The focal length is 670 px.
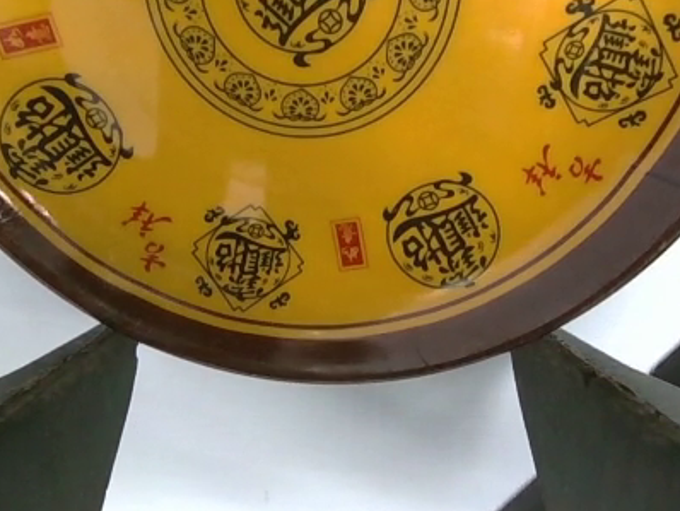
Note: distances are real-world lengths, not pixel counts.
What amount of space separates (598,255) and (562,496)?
0.044m

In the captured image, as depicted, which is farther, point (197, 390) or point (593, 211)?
point (197, 390)

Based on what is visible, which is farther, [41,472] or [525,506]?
[525,506]

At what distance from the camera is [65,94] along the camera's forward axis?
11.9 centimetres

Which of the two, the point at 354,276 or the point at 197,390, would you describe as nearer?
the point at 354,276

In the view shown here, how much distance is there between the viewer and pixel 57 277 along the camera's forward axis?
0.425 feet

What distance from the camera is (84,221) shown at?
12.9cm

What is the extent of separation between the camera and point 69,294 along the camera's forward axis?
5.15 inches

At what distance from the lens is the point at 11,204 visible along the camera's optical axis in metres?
0.124

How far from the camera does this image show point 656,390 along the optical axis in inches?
3.91

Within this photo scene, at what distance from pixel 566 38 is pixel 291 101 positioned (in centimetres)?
4.9

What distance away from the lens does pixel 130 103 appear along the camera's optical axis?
122mm

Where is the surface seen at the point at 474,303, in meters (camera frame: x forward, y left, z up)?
(0.130, -0.026, -0.009)

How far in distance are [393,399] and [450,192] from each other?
0.197 ft

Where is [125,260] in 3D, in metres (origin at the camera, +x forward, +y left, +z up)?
(0.132, 0.043, -0.001)

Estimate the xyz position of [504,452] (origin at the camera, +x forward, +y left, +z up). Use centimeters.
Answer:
(17.0, -4.2, -5.0)

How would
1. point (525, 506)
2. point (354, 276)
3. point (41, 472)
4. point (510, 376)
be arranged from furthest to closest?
point (525, 506)
point (510, 376)
point (354, 276)
point (41, 472)

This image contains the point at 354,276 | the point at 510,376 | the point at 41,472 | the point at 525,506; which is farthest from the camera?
the point at 525,506

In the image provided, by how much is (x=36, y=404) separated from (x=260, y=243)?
1.98 inches

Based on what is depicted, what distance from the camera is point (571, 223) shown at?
0.123 metres

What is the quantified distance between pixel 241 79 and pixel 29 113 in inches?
1.54

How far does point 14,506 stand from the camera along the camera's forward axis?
0.094 metres

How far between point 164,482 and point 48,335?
5.4cm
